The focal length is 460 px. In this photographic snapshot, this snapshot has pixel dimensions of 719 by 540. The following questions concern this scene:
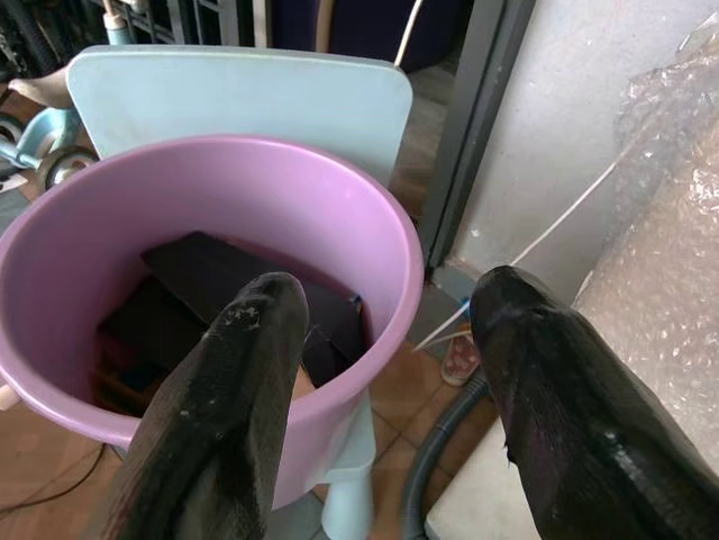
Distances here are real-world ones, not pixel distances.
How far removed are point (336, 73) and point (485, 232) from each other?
0.593 metres

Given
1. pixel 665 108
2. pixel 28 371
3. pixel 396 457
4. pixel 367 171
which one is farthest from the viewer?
pixel 396 457

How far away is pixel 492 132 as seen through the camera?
889 mm

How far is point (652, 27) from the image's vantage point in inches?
25.56

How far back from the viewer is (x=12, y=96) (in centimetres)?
137.3

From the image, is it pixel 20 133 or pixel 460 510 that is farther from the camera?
pixel 20 133

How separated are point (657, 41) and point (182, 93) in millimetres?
649

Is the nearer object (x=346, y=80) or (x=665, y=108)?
(x=665, y=108)

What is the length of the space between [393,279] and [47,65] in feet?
4.575

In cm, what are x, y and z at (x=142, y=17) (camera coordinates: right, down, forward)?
(-61.5, -69.0, 125.8)

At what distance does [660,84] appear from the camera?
0.240 meters

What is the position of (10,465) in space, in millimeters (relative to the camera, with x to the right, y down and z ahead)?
(-616, 342, 793)

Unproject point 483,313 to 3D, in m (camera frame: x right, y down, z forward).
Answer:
(0.024, 0.009, 0.095)

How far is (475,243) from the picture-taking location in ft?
3.400

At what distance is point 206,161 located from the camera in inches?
18.79

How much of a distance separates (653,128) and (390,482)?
757 mm

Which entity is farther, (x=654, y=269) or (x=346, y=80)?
(x=346, y=80)

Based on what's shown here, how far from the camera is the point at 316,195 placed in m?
0.493

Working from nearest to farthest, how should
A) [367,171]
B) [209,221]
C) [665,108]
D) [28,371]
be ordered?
[665,108]
[28,371]
[209,221]
[367,171]

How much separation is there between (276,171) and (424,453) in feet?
2.013

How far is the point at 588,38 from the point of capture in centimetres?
71.2

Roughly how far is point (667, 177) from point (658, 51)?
548 mm

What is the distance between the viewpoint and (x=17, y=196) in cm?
118.9
